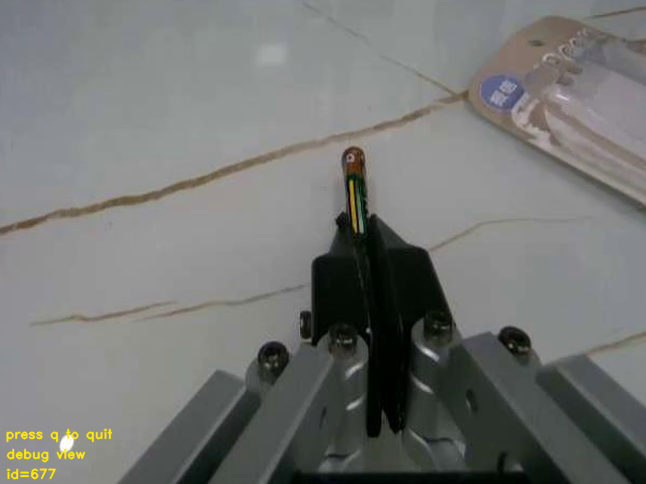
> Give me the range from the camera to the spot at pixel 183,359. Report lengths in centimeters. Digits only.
15
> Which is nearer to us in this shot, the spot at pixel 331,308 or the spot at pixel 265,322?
spot at pixel 331,308
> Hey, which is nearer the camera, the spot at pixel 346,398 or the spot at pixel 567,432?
spot at pixel 567,432
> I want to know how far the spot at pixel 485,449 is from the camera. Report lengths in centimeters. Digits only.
7
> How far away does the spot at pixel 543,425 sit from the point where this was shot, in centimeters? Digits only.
6
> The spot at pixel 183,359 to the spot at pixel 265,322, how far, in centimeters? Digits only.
4
